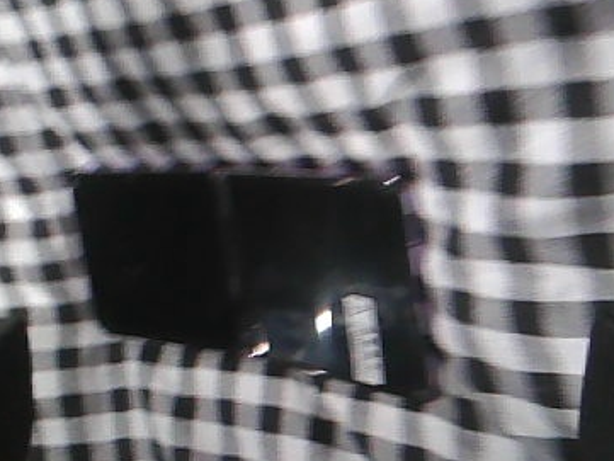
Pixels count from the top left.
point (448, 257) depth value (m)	0.25
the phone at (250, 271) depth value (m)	0.31
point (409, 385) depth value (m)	0.28
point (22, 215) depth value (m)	0.36
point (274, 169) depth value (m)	0.28
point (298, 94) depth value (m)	0.25
